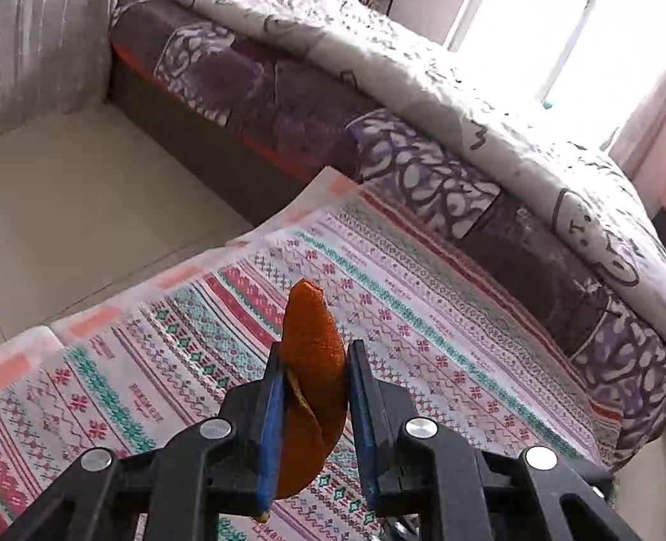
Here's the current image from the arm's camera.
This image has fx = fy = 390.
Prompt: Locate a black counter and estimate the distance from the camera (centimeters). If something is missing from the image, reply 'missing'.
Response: missing

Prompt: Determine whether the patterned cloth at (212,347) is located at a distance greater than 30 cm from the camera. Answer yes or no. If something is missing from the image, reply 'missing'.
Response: Yes.

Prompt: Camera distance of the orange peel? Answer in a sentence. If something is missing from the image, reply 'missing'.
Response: The distance from the camera to the orange peel is 10.5 cm.

